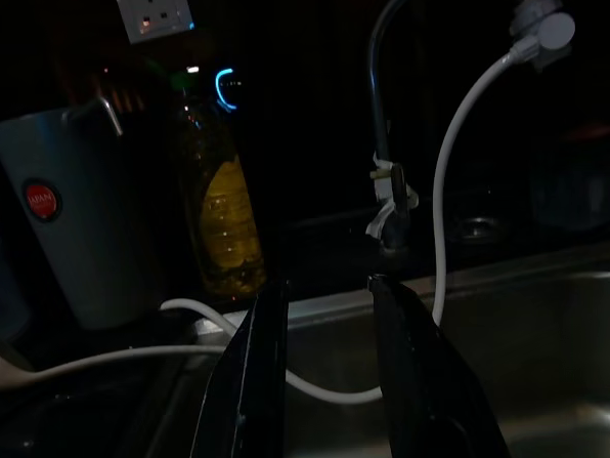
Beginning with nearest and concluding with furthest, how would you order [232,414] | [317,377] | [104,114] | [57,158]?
[232,414], [104,114], [57,158], [317,377]

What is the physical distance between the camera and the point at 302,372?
45.7cm

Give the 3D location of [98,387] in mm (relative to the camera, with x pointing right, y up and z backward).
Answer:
(-179, -138, -351)

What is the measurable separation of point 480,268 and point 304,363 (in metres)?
0.220

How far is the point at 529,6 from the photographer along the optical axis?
35.3cm

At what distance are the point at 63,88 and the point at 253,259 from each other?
30.8cm

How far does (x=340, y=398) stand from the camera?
43.0cm

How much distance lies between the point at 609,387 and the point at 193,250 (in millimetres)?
483

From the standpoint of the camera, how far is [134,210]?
45.3 cm

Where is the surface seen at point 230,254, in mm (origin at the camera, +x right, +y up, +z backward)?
(-89, -30, -491)

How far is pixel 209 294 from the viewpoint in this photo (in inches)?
19.79

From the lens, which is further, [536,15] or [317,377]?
[317,377]

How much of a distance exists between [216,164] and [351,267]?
0.649 ft

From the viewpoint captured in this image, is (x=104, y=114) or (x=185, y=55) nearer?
(x=104, y=114)

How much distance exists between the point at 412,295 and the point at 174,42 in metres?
0.484

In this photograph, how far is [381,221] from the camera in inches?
17.58

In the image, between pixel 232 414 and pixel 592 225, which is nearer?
pixel 232 414

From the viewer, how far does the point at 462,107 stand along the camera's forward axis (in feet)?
1.228

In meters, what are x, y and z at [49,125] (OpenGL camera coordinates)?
(-0.248, 0.101, -0.393)

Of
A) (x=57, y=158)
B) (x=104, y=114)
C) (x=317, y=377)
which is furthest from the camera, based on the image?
(x=317, y=377)

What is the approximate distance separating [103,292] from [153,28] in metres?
0.306

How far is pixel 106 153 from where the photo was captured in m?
0.422

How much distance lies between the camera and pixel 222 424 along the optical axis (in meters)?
0.063
